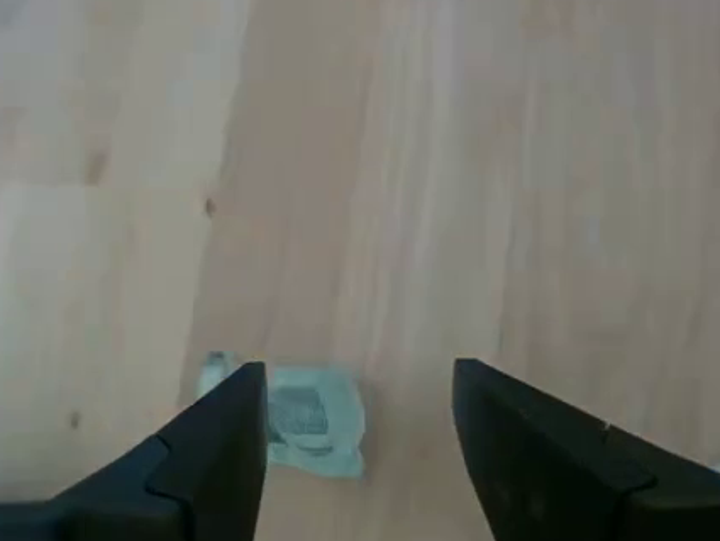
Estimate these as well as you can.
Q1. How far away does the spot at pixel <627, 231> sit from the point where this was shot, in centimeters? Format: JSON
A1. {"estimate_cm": 15.1}

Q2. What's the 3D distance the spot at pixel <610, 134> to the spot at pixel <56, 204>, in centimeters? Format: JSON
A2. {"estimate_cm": 18.4}

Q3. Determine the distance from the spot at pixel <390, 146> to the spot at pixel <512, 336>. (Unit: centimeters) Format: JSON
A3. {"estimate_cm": 6.6}

